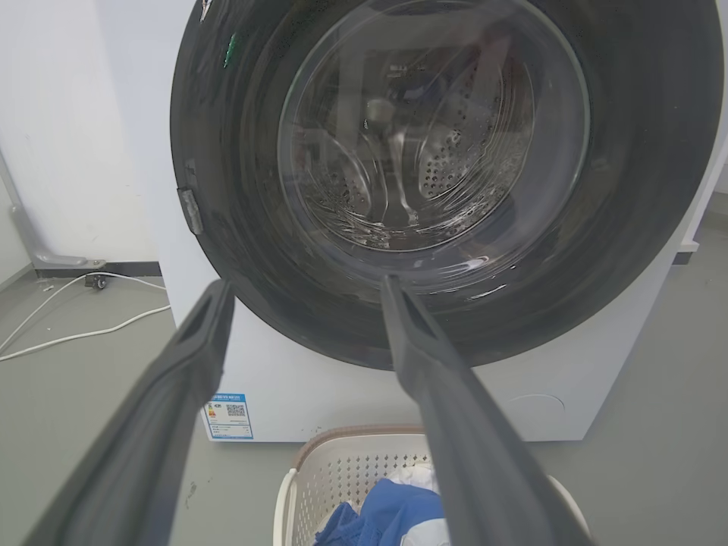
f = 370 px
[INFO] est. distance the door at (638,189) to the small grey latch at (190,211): 428 mm
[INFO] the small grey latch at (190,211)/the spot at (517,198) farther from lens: The spot at (517,198)
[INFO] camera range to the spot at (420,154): 416 mm
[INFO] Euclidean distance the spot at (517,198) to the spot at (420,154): 123 mm
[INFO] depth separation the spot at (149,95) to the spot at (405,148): 88 mm
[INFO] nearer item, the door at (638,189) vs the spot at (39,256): The door at (638,189)
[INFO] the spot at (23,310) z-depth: 906 mm
